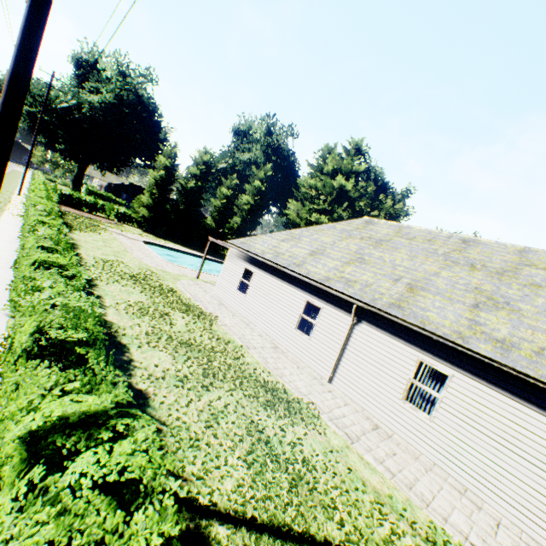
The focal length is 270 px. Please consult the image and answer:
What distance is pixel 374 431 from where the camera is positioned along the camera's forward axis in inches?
330

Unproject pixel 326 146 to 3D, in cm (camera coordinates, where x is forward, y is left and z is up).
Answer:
(4453, -870, 2067)

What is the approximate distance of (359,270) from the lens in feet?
38.9

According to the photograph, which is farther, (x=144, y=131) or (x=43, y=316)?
(x=144, y=131)

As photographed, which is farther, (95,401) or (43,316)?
(43,316)

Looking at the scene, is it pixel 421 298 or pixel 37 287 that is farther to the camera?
pixel 421 298

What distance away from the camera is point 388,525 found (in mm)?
5211

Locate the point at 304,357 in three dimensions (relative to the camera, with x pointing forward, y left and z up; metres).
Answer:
(11.73, -1.34, -3.65)

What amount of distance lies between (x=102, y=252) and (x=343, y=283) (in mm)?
14982

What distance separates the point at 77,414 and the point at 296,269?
1058cm

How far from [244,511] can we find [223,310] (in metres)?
10.9

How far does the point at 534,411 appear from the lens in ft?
21.9

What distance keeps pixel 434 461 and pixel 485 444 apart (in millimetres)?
1484

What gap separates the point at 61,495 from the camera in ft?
7.38

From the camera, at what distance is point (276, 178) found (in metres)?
56.3

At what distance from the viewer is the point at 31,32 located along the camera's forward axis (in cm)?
334

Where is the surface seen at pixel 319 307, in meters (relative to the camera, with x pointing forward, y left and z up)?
(12.13, -2.07, -1.54)

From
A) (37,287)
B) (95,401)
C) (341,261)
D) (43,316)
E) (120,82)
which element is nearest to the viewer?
(95,401)

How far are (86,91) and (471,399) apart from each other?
5749 centimetres

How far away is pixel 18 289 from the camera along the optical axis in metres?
6.64

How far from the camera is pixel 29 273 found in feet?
20.9

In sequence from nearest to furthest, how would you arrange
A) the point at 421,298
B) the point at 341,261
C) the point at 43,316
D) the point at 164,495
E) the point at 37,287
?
1. the point at 164,495
2. the point at 43,316
3. the point at 37,287
4. the point at 421,298
5. the point at 341,261

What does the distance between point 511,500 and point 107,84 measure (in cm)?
5407
